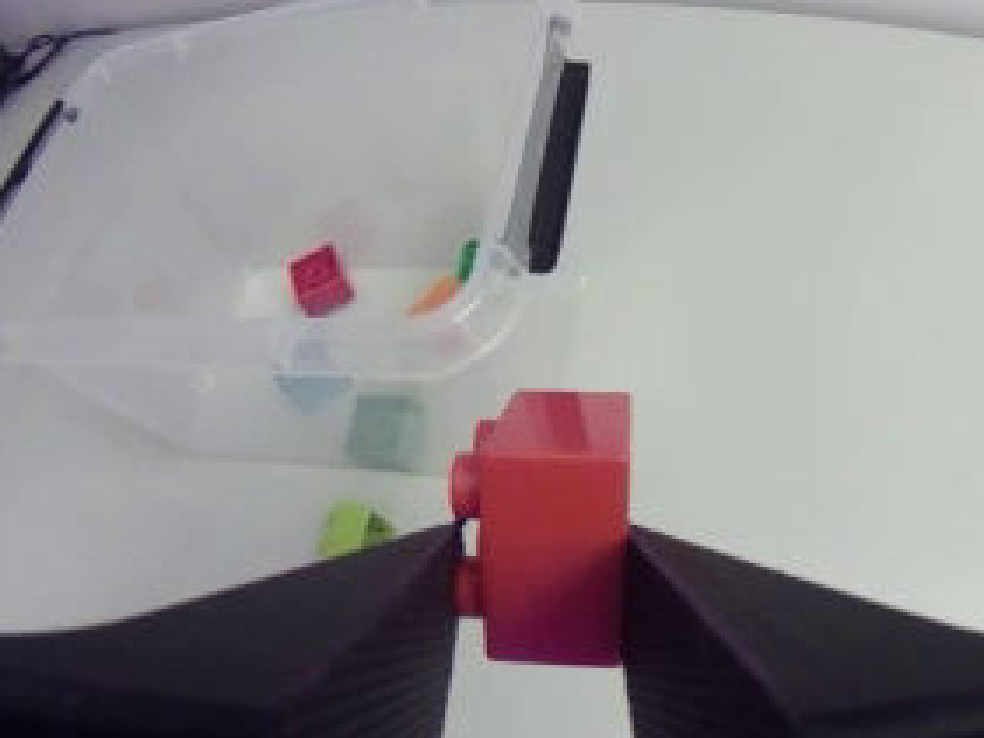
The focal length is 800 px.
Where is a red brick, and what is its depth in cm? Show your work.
Position in the image: (555, 522)
Edges: (477, 528), (628, 528)
Apparent size = 628 − 477 = 151 px
Actual size ≈ 1.9 cm
Distance = focal length × actual size ÷ apparent size = 800 × 1.9 ÷ 151 = 10.1 cm
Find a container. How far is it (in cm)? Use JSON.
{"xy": [285, 201], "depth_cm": 44.8}
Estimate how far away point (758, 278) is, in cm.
41.7
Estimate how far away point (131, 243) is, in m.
0.408
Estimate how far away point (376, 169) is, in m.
0.419
